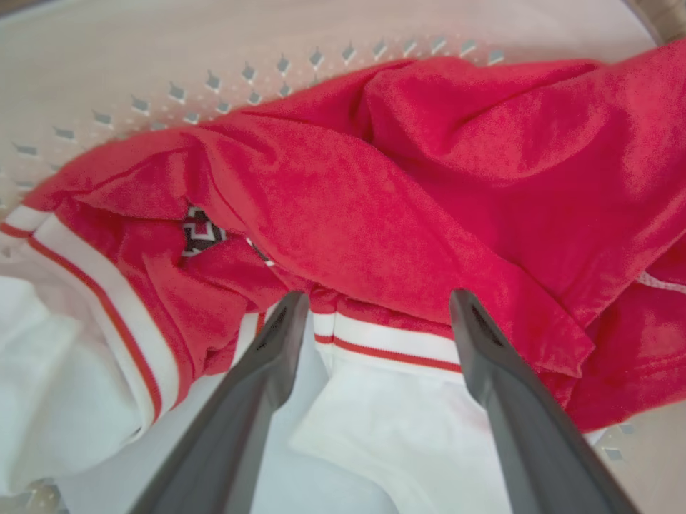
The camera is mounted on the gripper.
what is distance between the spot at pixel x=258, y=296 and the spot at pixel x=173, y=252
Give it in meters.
0.044 m.

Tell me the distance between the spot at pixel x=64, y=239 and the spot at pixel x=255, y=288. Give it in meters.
0.080 m.

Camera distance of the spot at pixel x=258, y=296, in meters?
0.159 m.

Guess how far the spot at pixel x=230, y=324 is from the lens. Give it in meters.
0.163 m.

